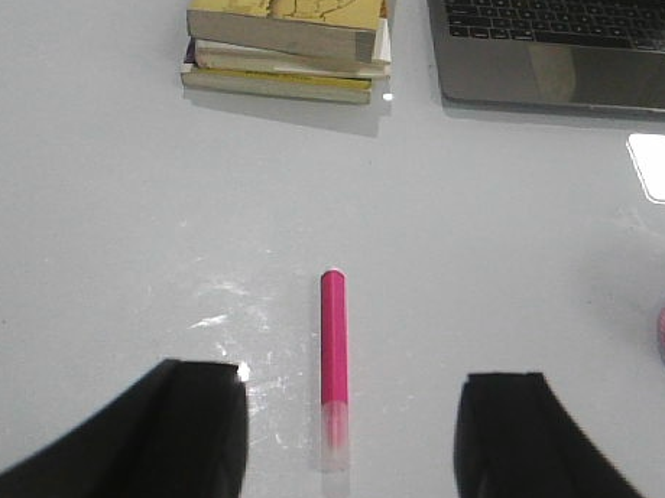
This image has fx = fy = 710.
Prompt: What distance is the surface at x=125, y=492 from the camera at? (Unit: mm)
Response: Roughly 86 millimetres.

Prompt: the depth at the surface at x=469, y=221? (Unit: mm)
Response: It's roughly 510 millimetres from the lens.

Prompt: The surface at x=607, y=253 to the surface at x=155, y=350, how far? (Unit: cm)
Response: Just about 31.5 centimetres.

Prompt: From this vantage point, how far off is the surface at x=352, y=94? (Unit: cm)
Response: Close to 57.9 centimetres.

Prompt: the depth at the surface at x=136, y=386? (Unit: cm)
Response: It's about 10.3 centimetres away.

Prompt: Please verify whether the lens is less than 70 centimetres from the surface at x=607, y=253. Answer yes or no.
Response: Yes.

